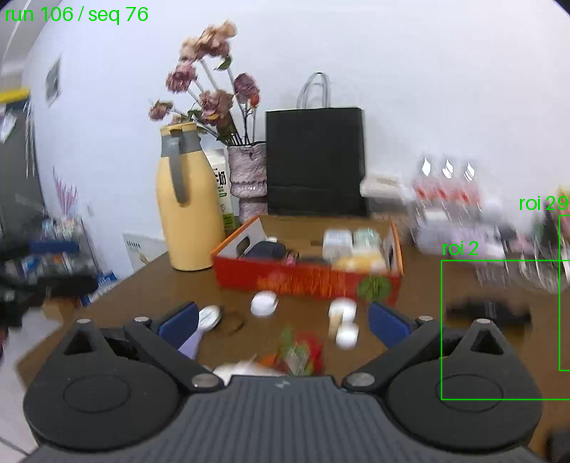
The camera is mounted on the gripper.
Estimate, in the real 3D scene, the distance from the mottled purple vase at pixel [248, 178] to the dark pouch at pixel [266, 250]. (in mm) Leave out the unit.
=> 235
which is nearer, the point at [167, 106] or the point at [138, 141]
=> point at [167, 106]
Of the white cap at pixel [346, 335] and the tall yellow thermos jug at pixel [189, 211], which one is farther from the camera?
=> tall yellow thermos jug
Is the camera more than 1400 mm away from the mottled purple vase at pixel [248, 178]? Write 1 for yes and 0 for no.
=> 0
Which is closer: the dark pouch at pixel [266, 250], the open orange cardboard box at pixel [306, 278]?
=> open orange cardboard box
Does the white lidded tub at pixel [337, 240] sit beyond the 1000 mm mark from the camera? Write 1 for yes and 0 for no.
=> 0
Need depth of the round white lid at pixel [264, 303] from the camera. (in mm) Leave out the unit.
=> 416
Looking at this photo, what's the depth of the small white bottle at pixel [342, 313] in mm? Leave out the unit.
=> 369
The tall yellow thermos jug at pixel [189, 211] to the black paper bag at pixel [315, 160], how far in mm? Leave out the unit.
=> 318
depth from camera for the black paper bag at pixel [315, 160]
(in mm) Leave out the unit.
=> 622
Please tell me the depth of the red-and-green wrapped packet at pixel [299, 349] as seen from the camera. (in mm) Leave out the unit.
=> 280
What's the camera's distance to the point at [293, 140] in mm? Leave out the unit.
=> 626
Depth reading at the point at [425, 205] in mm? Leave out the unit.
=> 598
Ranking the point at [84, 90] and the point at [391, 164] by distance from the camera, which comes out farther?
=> point at [84, 90]
